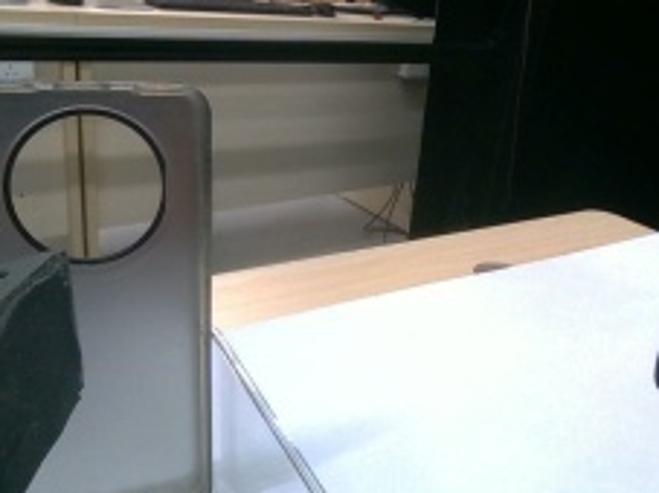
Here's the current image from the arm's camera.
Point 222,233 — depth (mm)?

2022 mm

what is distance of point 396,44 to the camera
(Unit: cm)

131.2 cm

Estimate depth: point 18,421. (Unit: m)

0.076 m

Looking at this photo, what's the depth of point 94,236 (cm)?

150.7 cm

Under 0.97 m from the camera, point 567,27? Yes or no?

no

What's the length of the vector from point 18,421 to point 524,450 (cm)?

28.3 cm

